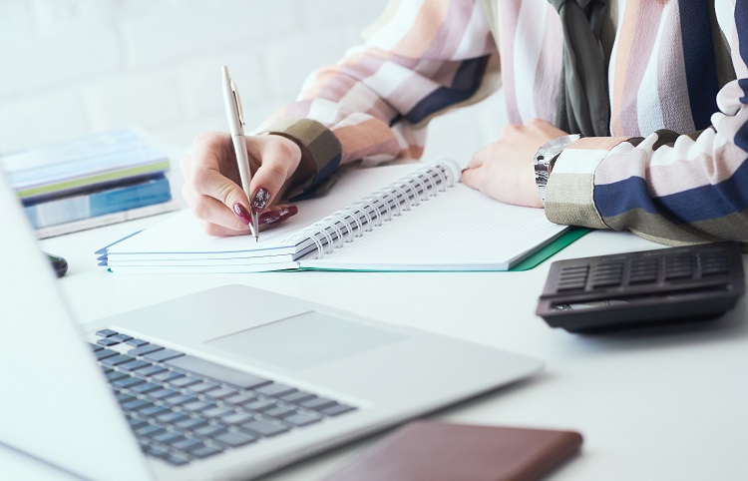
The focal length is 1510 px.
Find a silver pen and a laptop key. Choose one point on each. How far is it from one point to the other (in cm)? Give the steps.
Silver pen: at (238, 143), depth ≈ 118.4 cm
Laptop key: at (217, 372), depth ≈ 84.1 cm
Gap in the image plane ≈ 15.2 cm
Depth gap = 118.4 - 84.1 = 34.3 cm
Straight-line distance = sqrt(gap in the image plane^2 + depth gap^2) = sqrt(15.2^2 + 34.3^2) = 37.5 cm
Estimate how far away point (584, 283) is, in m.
0.886
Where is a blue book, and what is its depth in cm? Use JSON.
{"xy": [100, 203], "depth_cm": 141.7}
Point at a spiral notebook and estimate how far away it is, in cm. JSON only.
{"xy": [360, 231], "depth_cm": 113.7}
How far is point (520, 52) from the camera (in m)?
1.379
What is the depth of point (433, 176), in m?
1.246
